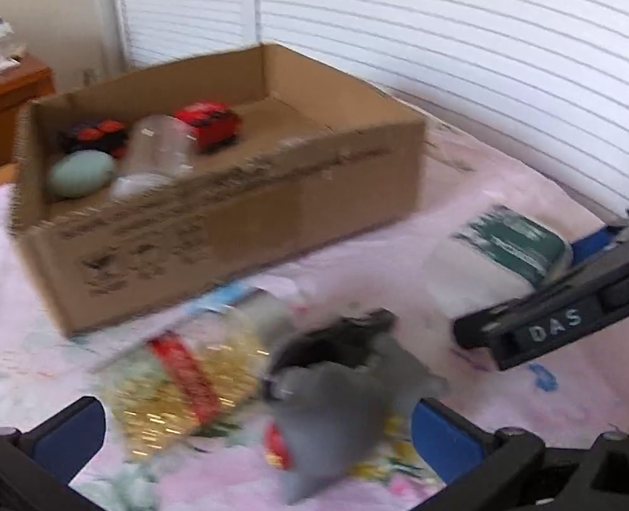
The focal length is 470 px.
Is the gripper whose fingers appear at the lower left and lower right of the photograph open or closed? It is open.
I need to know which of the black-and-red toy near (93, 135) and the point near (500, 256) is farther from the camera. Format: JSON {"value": "black-and-red toy"}
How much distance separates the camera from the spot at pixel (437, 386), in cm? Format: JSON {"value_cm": 18.5}
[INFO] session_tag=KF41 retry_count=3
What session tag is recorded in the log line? KF41
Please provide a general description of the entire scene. An open cardboard box holding a red toy car, a black and red item, a pale green egg-shaped object and a clear container rests on a pink patterned cloth. In front of it lie a clear package with gold contents and a red band, and a grey and black object, while a white item with a green label is to the right. Black gripper fingers with blue pads appear at the lower edges, and another black device marked "DAS" extends in from the right.
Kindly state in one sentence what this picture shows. The picture shows a robotic gripper's view of a cardboard box and assorted small items on a pink patterned cloth.
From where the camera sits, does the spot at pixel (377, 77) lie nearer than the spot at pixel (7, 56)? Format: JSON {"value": true}
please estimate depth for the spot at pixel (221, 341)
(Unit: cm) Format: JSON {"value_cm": 19.9}
